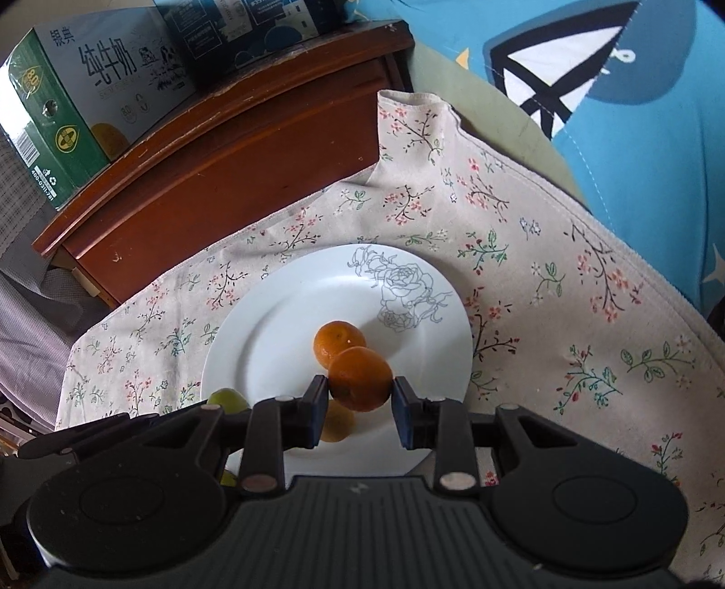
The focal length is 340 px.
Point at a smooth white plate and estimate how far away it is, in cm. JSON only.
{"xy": [408, 311], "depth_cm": 23.9}
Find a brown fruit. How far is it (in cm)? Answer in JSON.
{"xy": [338, 426], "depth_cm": 18.3}
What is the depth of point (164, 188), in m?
0.301
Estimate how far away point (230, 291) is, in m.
0.326
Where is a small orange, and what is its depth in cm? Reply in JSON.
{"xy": [335, 336], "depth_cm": 21.4}
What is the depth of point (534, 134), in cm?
14.7
